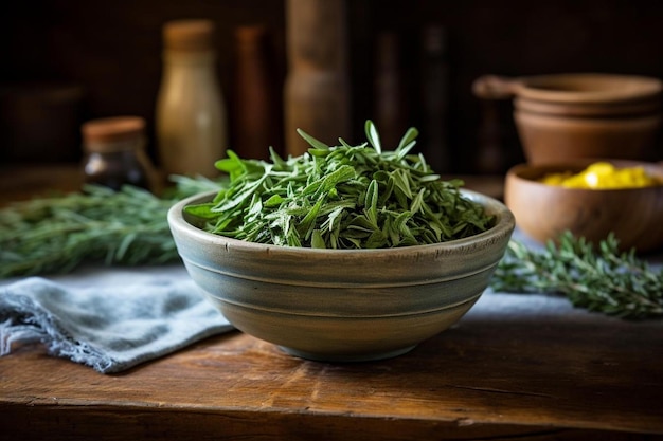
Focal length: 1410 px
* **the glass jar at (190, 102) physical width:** 2.2 inches
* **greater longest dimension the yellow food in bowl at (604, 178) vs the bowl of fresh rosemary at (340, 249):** the bowl of fresh rosemary
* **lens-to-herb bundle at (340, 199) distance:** 28.9 inches
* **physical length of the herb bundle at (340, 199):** 6.3 inches
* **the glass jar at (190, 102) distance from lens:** 47.7 inches
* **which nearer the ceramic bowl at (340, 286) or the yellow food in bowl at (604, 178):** the ceramic bowl
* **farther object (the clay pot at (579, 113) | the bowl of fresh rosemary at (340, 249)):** the clay pot
